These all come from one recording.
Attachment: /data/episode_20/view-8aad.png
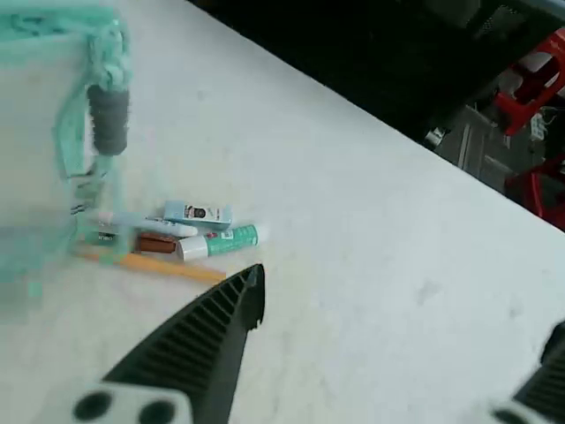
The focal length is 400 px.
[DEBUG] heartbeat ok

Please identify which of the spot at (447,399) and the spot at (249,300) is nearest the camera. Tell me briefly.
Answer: Going with the spot at (249,300).
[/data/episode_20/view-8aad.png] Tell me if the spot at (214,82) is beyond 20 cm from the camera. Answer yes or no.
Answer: yes
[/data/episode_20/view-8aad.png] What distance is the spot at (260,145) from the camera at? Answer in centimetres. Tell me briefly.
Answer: It's roughly 45.4 cm from the lens.
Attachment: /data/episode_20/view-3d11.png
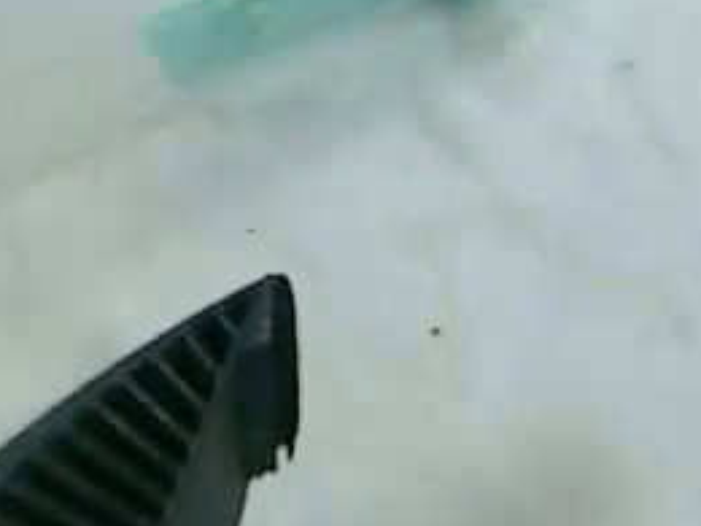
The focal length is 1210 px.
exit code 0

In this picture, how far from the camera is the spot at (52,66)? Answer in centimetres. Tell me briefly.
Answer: Estimated at 21.8 cm.
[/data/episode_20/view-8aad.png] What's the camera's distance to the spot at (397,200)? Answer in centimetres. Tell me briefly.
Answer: Looks like 48.7 cm.
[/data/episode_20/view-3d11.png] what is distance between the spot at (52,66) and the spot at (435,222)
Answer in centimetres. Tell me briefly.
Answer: My estimate is 7.8 cm.
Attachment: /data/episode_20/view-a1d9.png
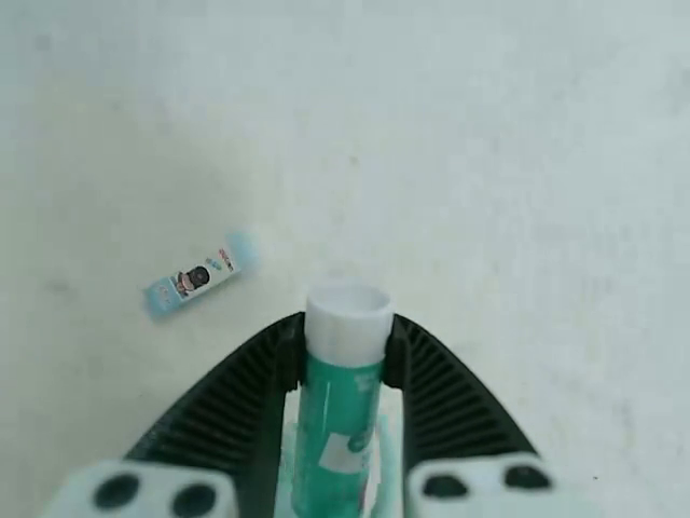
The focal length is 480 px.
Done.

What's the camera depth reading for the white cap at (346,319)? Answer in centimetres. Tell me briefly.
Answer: It's roughly 11.4 cm from the lens.
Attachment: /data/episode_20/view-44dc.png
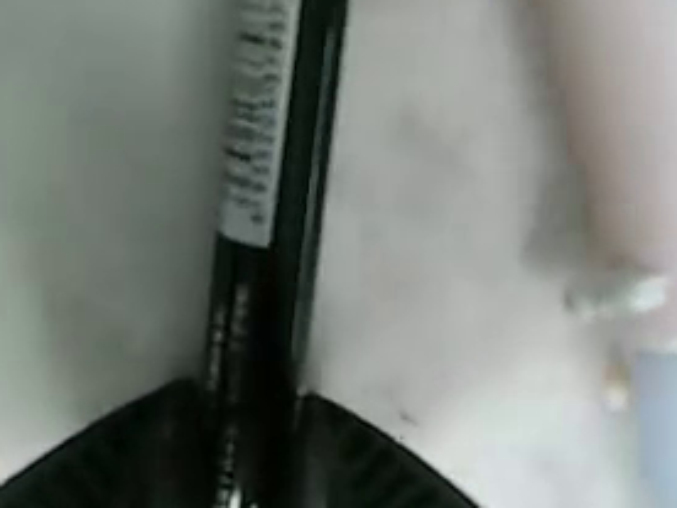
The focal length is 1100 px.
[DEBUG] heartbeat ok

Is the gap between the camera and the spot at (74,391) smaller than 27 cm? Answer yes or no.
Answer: yes
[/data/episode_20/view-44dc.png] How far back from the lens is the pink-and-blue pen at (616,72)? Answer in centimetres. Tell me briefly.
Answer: Around 11.3 cm.
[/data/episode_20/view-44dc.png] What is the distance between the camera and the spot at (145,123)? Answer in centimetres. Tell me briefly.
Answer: 11.5 cm from the camera.
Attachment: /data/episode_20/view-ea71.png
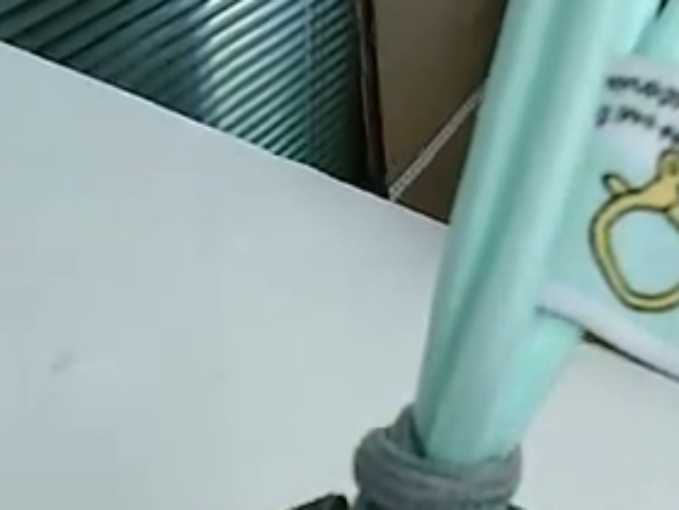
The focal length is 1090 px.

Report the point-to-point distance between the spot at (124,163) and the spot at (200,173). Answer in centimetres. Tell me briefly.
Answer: It's about 4.7 cm.
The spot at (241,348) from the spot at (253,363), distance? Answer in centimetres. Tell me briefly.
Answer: ~1.2 cm
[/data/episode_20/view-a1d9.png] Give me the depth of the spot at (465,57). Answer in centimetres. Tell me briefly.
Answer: 24.2 cm.
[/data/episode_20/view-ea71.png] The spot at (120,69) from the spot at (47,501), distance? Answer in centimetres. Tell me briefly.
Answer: Estimated: 72.1 cm.
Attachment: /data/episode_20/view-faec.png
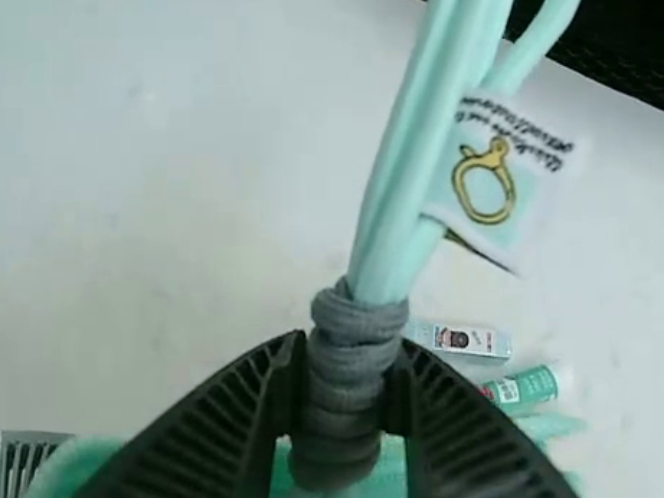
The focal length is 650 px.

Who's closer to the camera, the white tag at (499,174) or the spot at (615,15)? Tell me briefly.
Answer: The white tag at (499,174) is closer to the camera.
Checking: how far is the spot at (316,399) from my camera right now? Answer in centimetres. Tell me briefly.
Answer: About 12.7 cm.
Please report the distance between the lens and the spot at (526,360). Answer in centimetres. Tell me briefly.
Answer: It's roughly 39.1 cm from the lens.
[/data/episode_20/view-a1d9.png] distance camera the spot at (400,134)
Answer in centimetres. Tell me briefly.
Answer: Its depth is about 25.0 cm.
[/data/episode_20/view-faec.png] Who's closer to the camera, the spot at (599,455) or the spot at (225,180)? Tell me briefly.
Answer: That's the spot at (599,455).
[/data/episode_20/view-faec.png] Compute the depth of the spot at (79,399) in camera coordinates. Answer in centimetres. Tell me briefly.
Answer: Around 37.0 cm.
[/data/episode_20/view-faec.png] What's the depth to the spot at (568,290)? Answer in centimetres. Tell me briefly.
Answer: I'd estimate 41.5 cm.
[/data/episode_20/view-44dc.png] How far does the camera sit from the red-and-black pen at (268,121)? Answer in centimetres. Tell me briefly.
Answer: About 11.4 cm from the camera.
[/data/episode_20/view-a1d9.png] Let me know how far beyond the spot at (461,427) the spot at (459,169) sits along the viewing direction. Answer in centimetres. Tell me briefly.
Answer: by 15.8 cm
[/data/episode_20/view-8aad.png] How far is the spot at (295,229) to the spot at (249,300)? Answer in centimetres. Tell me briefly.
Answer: Best guess: 30.0 cm.
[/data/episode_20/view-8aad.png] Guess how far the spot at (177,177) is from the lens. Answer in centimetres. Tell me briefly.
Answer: The spot at (177,177) sits about 40.0 cm away.
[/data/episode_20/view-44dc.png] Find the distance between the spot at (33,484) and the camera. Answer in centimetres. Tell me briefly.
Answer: Estimated at 10.5 cm.
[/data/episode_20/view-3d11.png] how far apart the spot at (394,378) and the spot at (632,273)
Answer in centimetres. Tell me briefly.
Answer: Roughly 4.0 cm in a straight line.
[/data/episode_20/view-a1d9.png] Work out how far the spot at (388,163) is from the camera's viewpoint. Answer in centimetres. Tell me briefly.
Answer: 25.2 cm.
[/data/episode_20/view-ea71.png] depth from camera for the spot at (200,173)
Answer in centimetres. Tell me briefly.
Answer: 69.7 cm, roughly.
